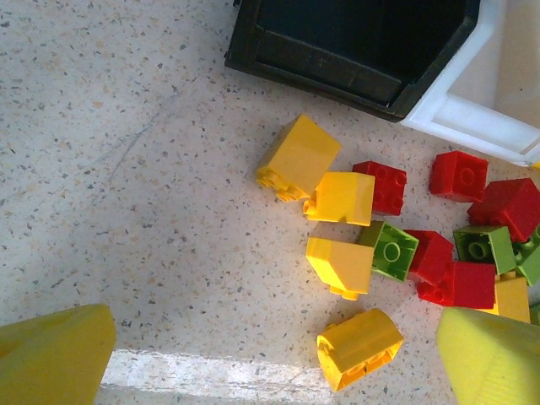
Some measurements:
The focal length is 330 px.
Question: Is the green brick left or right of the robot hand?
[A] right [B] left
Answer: A

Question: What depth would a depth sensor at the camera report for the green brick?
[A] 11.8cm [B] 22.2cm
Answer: B

